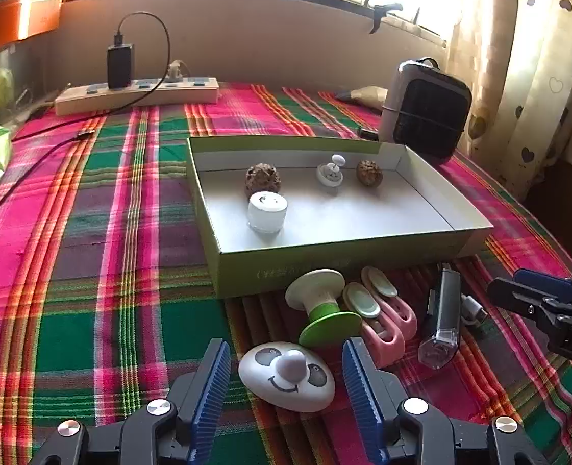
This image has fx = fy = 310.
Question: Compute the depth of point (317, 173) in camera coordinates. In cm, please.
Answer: 28.4 centimeters

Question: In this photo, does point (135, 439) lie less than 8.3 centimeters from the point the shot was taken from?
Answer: yes

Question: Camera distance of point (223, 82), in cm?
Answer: 53.6 centimeters

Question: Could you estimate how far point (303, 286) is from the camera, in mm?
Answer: 159 millimeters

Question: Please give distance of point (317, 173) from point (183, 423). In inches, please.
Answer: 9.7 inches

